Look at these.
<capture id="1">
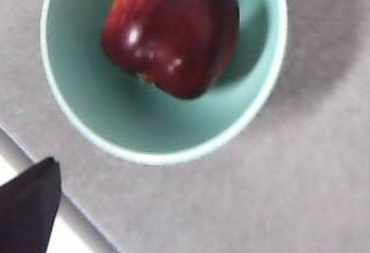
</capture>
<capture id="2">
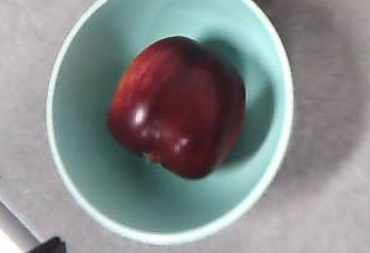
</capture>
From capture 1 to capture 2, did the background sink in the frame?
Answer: yes
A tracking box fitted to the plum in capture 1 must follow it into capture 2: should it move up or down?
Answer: down
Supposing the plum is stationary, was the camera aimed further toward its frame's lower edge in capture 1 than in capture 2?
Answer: yes
